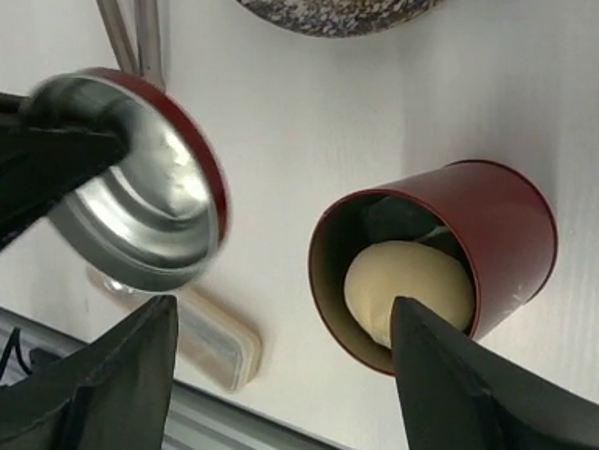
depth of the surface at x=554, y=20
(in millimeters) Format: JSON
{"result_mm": 289}
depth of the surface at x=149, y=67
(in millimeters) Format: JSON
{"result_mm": 465}
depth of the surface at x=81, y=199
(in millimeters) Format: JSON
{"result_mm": 242}
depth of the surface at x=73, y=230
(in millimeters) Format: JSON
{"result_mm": 244}
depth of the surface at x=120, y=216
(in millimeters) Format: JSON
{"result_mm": 245}
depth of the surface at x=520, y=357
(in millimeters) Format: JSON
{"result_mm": 334}
